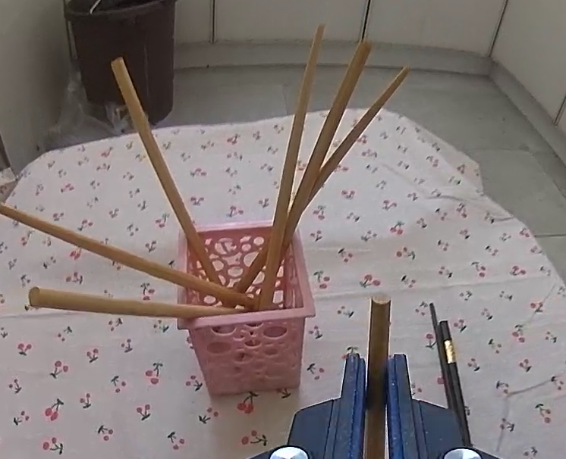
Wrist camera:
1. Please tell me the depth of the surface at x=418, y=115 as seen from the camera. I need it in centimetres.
113.4
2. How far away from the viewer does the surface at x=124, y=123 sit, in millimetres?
932
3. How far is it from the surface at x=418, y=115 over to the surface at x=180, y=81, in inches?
25.0
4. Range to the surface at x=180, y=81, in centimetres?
119.8
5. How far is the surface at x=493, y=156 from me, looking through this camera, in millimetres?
1025
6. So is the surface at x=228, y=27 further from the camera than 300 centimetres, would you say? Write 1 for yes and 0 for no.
0
